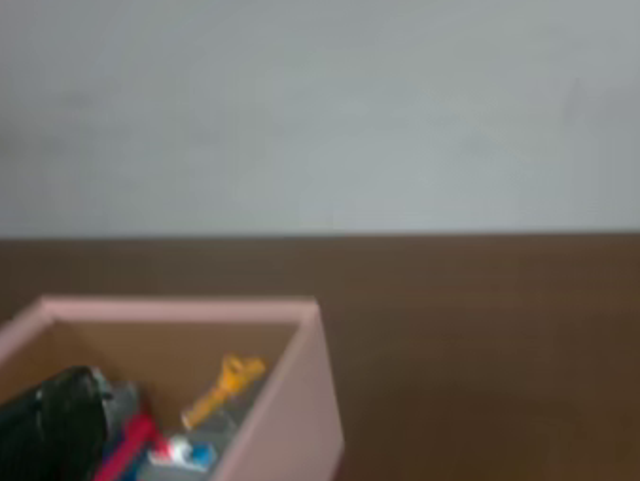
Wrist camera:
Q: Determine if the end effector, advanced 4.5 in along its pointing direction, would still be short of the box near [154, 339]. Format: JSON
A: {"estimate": true}
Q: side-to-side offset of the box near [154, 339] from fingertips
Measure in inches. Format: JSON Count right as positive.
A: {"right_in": -6.0}
